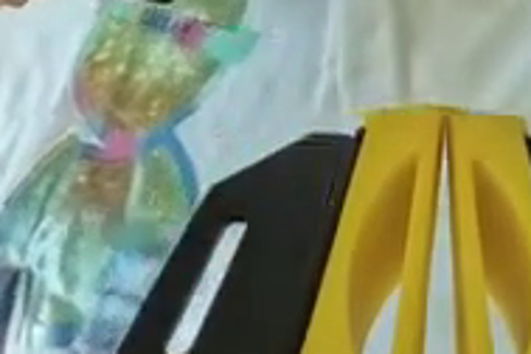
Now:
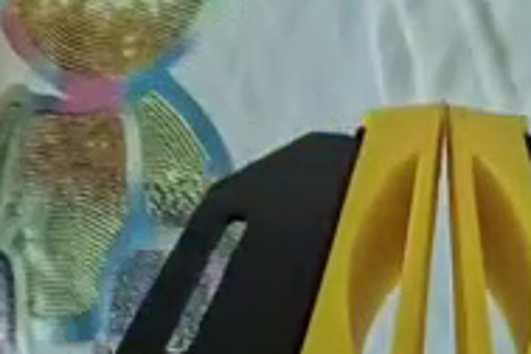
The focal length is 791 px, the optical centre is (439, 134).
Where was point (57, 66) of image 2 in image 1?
[103, 120]
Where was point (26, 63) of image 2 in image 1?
[83, 117]
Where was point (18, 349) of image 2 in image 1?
[18, 350]
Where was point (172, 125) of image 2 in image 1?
[167, 174]
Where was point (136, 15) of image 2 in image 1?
[165, 84]
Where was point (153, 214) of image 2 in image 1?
[137, 249]
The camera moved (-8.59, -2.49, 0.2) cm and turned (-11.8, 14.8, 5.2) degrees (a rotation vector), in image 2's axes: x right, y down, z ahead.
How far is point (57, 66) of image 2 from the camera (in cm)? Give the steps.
In image 1: (103, 120)
Lens distortion: too large to triangulate
Depth ≈ 26.2 cm
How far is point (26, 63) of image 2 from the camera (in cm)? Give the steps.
In image 1: (83, 117)
Lens distortion: too large to triangulate
Depth ≈ 26.7 cm
